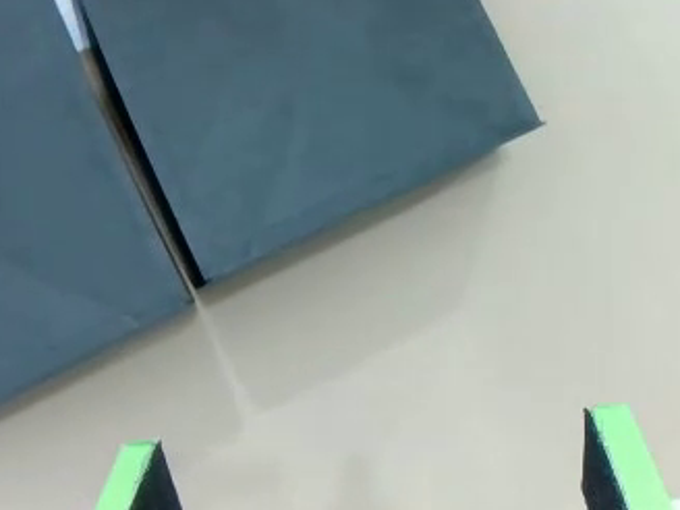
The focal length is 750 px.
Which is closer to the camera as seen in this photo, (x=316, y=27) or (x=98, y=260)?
(x=98, y=260)

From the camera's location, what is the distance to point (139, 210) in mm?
369

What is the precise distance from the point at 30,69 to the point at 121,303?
13.2cm

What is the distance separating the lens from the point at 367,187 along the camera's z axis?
39.7 cm

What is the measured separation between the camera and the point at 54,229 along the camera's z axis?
361 millimetres

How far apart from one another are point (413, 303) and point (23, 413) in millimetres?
238

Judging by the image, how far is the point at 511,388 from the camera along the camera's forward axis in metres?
0.432

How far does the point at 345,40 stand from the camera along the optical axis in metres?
0.404

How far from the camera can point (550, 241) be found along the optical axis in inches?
18.32

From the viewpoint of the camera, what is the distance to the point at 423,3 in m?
0.416

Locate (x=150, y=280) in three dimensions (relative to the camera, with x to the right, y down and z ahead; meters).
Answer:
(-0.094, 0.013, 0.366)

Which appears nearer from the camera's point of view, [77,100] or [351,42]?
[77,100]

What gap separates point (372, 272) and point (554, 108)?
17.7 cm

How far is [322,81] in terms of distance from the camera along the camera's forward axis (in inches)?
15.71

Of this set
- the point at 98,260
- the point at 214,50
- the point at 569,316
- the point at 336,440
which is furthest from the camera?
the point at 569,316

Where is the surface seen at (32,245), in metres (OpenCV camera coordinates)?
(-0.155, -0.004, 0.358)

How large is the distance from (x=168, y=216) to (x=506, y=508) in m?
0.252
